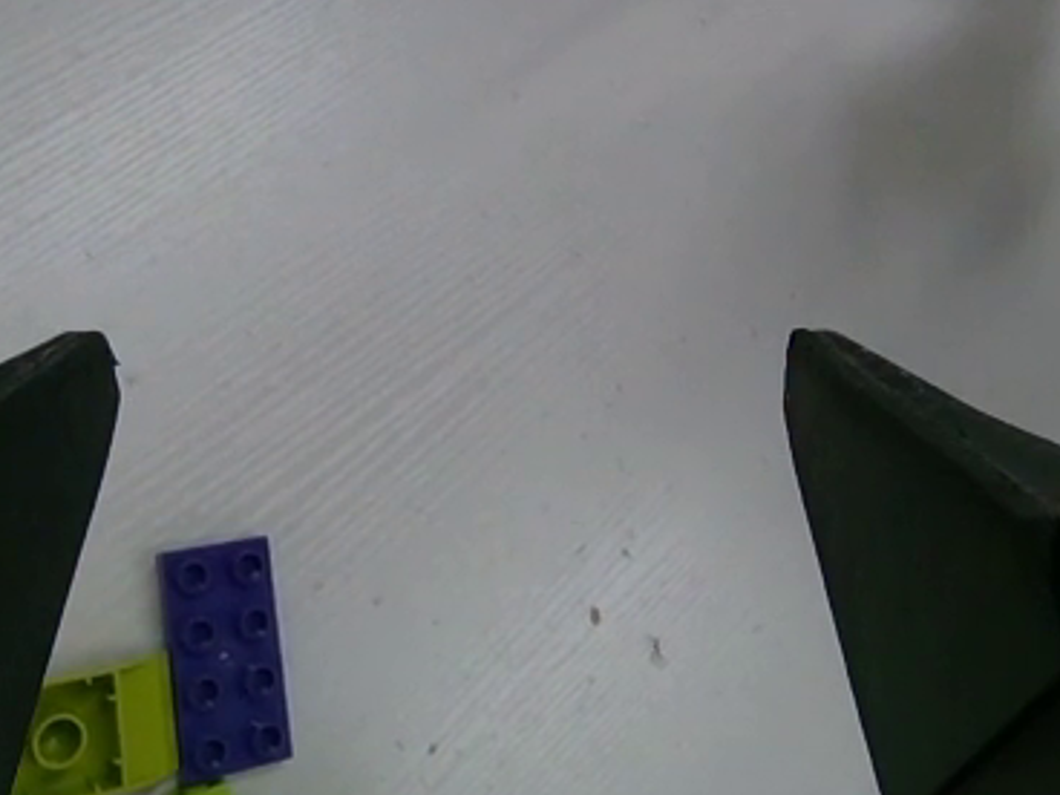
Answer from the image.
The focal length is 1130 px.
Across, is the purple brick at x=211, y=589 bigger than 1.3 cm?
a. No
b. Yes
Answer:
b.
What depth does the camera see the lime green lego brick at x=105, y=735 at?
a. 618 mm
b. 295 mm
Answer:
b.
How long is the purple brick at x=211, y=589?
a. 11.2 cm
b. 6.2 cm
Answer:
b.
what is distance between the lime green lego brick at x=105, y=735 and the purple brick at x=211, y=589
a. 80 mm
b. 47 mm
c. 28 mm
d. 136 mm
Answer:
b.
